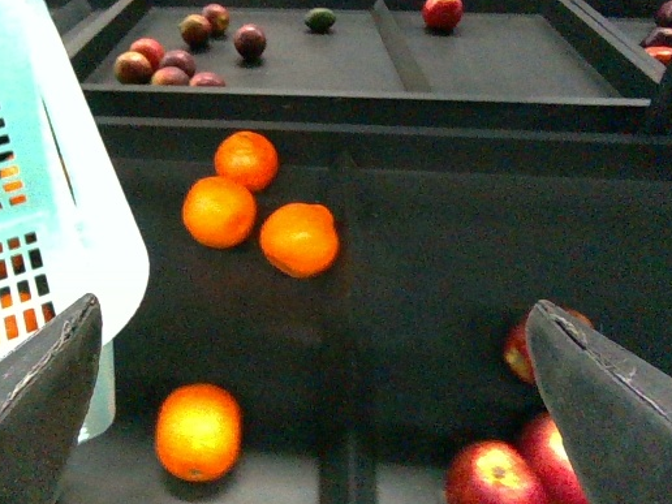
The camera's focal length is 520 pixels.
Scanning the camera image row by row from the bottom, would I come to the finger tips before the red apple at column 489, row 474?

No.

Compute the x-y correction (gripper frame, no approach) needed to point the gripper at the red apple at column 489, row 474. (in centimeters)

Go 16.3 centimeters right and 31.9 centimeters down.

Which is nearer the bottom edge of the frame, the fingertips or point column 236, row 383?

Point column 236, row 383 is closer to the bottom edge than the fingertips.

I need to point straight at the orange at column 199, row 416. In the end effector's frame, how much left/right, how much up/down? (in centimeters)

The gripper should go 7.1 centimeters left and 31.8 centimeters down.

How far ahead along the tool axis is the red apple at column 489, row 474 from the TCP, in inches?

6.5 inches.

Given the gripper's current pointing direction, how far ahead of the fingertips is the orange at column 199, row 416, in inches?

8.6 inches in the pointing direction.

